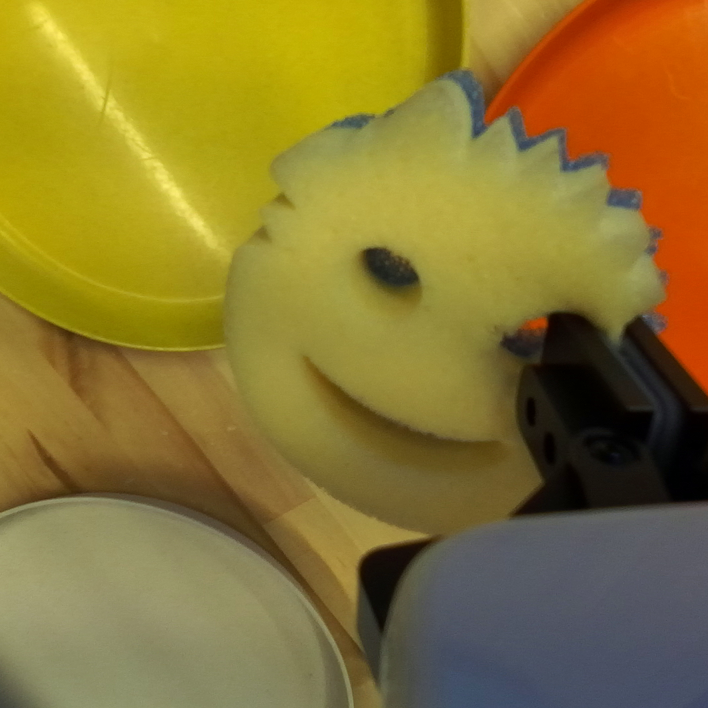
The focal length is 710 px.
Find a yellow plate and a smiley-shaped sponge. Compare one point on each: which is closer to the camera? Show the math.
Yellow plate: at (87, 111), depth: about 30.6 cm
Smiley-shaped sponge: at (443, 234), depth: about 14.0 cm
Depths: 14.0 < 30.6
Answer: smiley-shaped sponge
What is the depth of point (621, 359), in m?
0.13
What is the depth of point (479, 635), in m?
0.07
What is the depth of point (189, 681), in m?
0.41
